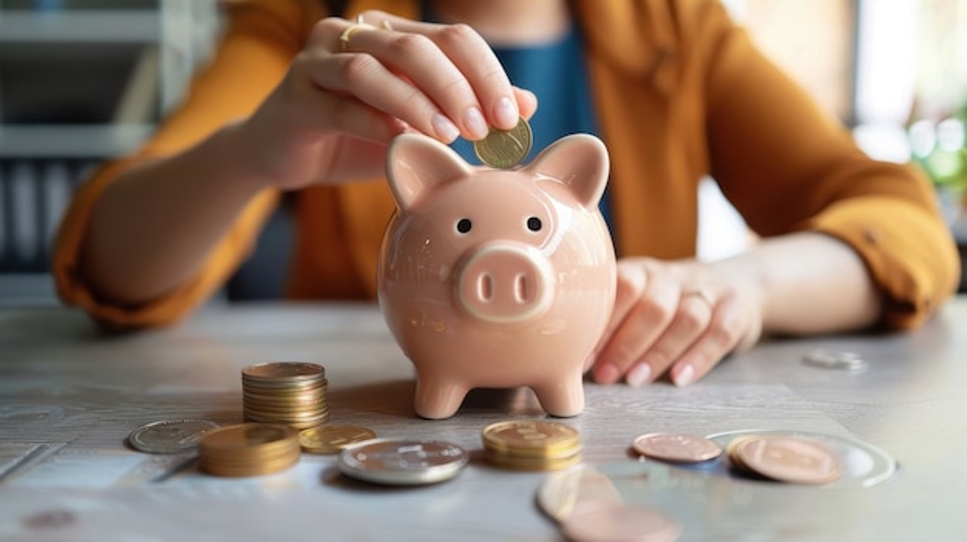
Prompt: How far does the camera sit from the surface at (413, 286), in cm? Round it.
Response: I'd estimate 48 cm.

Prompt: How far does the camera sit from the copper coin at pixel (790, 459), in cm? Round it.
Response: I'd estimate 44 cm.

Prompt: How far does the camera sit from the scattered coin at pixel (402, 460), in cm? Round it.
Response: I'd estimate 43 cm.

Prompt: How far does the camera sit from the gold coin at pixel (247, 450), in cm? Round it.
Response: I'd estimate 43 cm.

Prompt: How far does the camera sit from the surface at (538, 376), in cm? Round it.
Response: I'd estimate 49 cm.

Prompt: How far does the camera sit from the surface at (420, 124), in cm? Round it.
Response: I'd estimate 50 cm.

